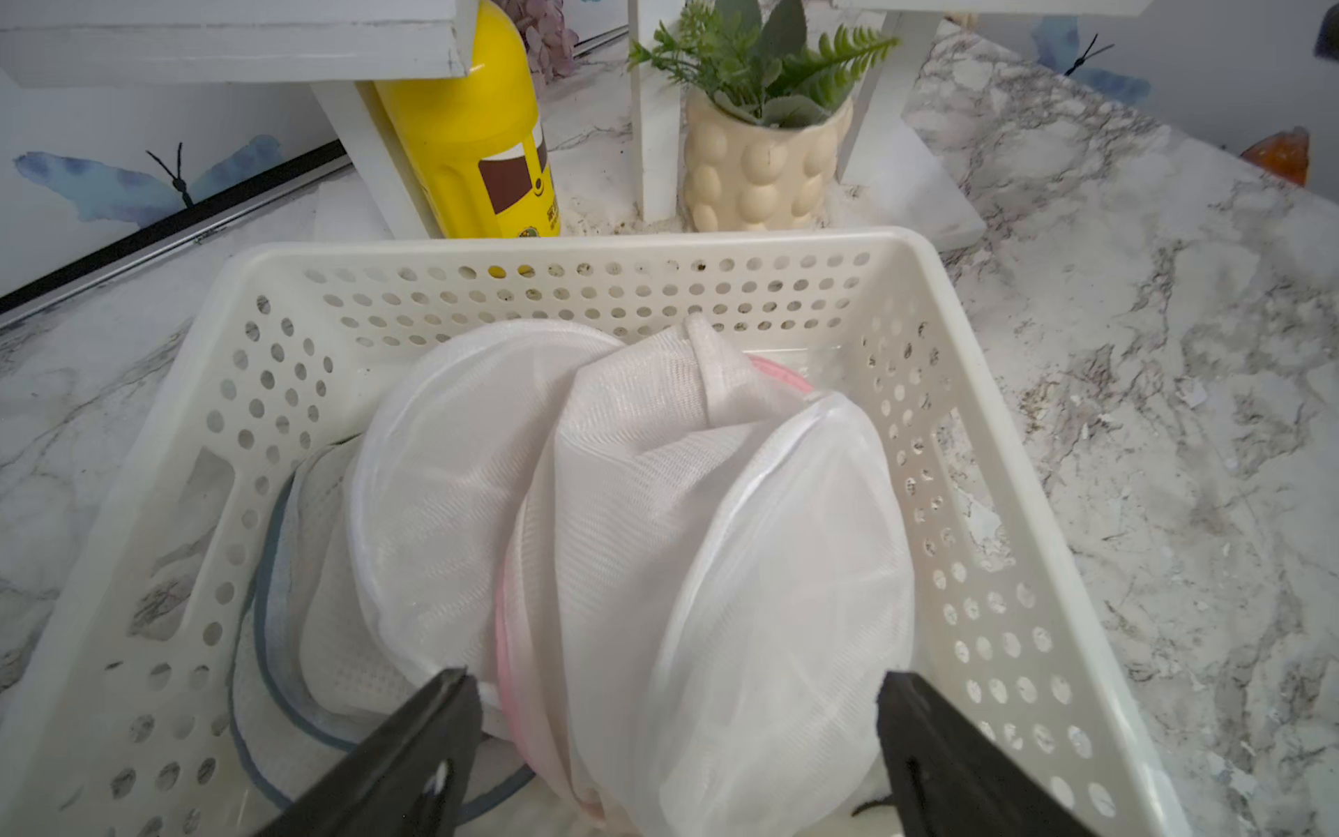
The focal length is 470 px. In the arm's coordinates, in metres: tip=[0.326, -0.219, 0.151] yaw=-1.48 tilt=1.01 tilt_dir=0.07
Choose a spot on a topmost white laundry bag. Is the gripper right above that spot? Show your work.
Topmost white laundry bag: at (725, 544)
Spot straight below the gripper: (671, 701)
Offset right in the image ≈ 0.017 m
Offset up in the image ≈ 0.039 m
Image right, in the arm's axes = (cos(yaw), sin(yaw)) = (cos(-1.48), sin(-1.48)) = (0.091, -0.996)
Image up, in the arm's axes = (-sin(yaw), cos(yaw)) = (0.996, 0.091)
Move = offset right × image right + offset up × image up = 0.017 × (0.091, -0.996) + 0.039 × (0.996, 0.091) = (0.040, -0.013) m
Target = tip + move = (0.326, -0.219) + (0.040, -0.013) = (0.366, -0.232) m
Length of the move = √(0.040² + (-0.013)²) = 0.042 m
Lined up (within 0.02 m)? 0.042 ≥ 0.02, so no
